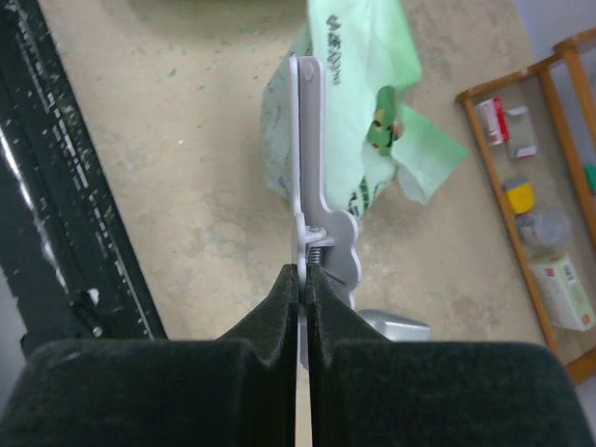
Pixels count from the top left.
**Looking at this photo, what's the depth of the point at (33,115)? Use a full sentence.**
The camera is separated from the point at (33,115) by 44.3 cm.

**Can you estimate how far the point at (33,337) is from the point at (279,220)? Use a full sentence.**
A straight line from the point at (279,220) to the point at (33,337) would be 31.2 cm long.

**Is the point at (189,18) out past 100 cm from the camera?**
No

